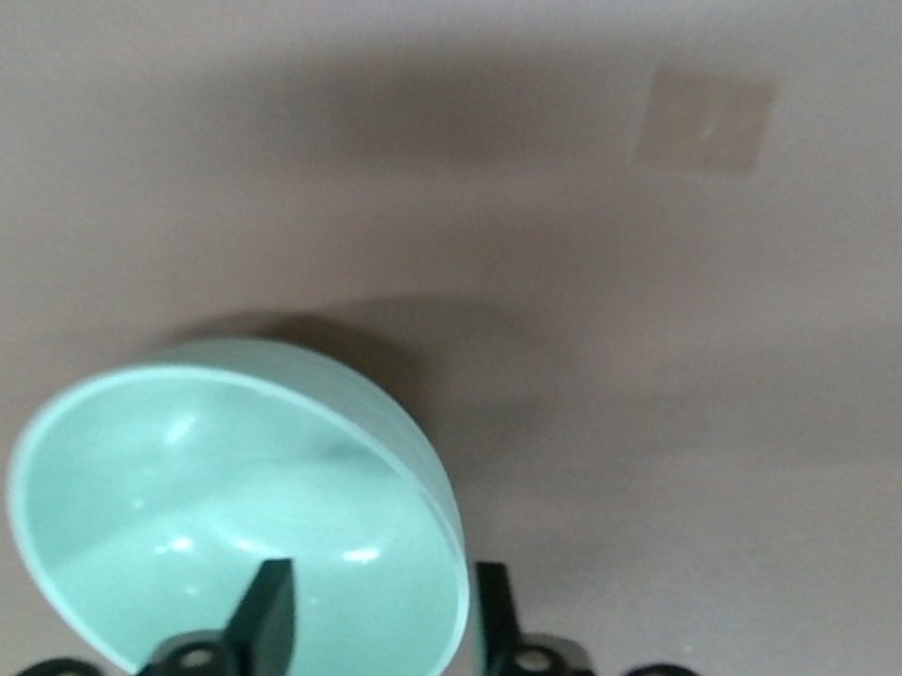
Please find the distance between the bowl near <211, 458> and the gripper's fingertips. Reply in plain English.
Approximately 9.7 centimeters.
